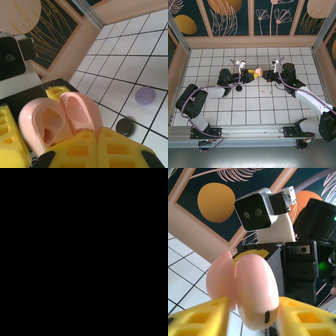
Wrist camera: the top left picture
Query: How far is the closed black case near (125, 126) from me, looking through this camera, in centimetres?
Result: around 33.0 centimetres
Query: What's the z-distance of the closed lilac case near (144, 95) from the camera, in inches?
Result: around 12.9 inches
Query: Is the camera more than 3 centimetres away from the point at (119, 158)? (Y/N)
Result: Y
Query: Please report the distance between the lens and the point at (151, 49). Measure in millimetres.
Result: around 416 millimetres
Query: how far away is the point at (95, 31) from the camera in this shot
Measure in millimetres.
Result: around 835 millimetres
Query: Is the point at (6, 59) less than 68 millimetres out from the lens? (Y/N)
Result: N
